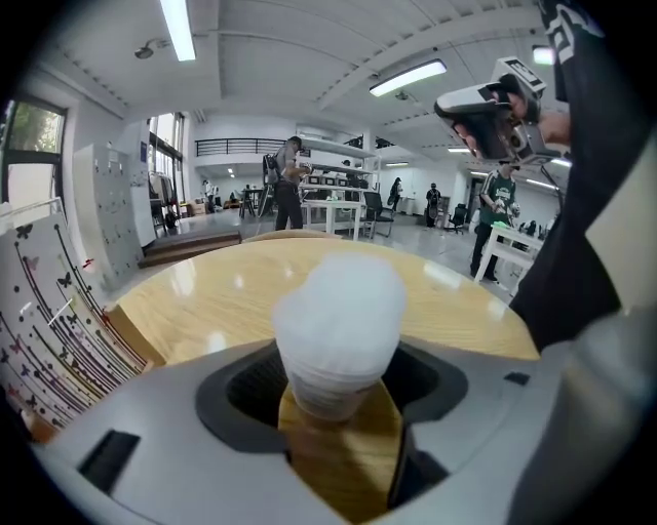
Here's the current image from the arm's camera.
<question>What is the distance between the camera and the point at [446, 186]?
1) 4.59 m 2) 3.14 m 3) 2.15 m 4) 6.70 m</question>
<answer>1) 4.59 m</answer>
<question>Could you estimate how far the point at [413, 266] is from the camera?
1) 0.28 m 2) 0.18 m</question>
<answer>1) 0.28 m</answer>
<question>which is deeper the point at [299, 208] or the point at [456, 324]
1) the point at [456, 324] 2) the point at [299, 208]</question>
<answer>2) the point at [299, 208]</answer>
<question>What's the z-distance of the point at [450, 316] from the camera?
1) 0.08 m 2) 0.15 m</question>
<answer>2) 0.15 m</answer>
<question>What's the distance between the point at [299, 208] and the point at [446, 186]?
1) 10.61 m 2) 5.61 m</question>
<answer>2) 5.61 m</answer>
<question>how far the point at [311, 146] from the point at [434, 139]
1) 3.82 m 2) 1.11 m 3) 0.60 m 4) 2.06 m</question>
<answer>1) 3.82 m</answer>
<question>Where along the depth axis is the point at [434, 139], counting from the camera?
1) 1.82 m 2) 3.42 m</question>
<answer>2) 3.42 m</answer>
